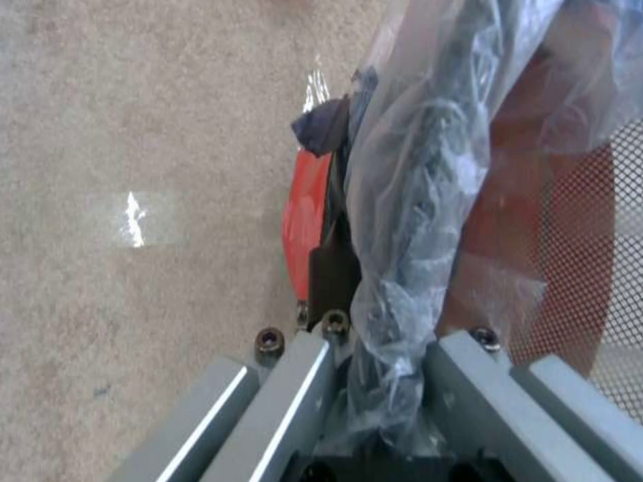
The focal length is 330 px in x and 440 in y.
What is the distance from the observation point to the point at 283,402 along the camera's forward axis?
76 millimetres

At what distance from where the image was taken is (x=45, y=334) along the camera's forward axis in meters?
0.32

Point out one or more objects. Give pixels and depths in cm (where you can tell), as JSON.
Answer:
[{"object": "red wall", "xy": [538, 219]}, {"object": "bag", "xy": [417, 199], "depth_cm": 8.2}]

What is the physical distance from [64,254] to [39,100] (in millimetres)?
112

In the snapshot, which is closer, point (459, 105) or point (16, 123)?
point (459, 105)

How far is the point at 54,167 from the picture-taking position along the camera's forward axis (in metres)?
0.32

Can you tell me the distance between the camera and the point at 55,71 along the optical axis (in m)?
0.31

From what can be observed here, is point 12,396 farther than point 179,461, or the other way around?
point 12,396

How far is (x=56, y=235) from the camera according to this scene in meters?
0.32

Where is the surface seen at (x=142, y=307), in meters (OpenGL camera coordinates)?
(-0.187, -0.052, -0.344)

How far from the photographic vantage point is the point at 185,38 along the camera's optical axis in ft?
1.13

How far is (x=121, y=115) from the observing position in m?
0.33

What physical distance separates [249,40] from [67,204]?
0.22 metres

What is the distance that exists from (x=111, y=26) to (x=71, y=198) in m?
0.13

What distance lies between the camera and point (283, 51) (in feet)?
1.23

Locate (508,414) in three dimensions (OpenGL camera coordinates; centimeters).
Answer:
(3.9, -2.7, -6.9)

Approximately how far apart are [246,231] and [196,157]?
0.262 ft
